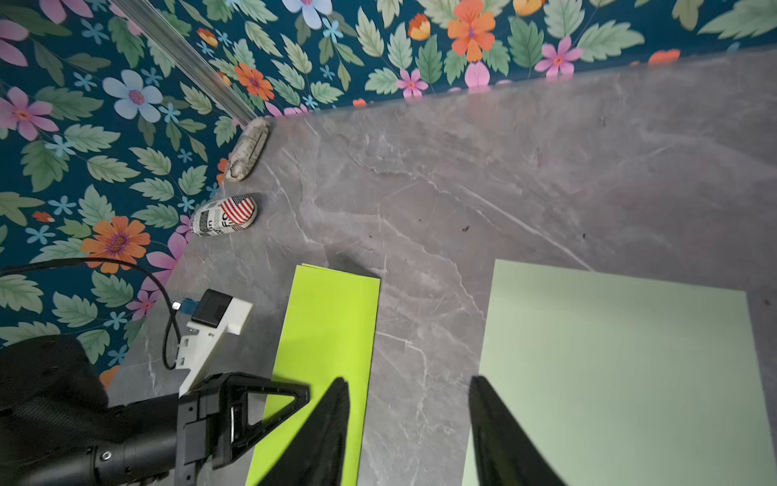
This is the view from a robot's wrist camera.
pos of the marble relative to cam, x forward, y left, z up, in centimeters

(32.1, -25.4, 7.2)

